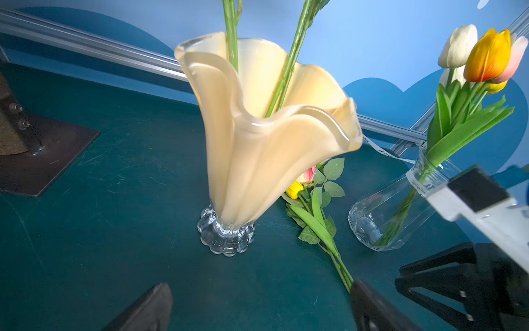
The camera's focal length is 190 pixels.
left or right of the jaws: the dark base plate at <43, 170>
Left.
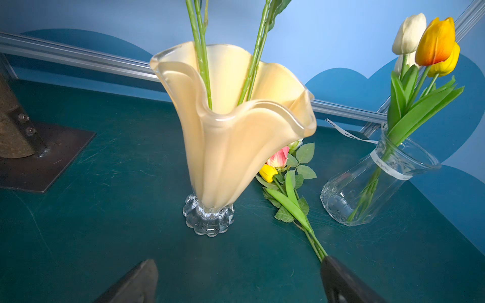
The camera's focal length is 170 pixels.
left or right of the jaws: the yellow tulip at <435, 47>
Right.
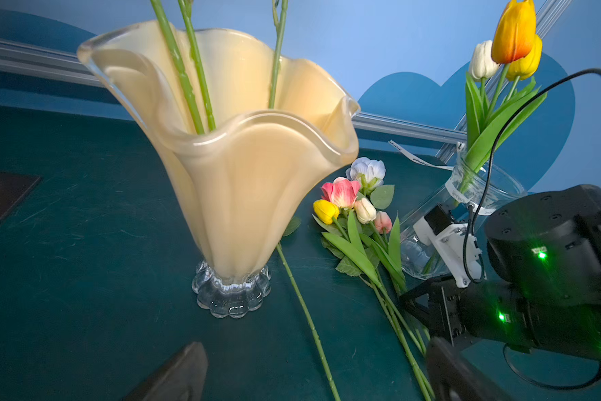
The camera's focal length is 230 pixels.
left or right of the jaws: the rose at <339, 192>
Right.
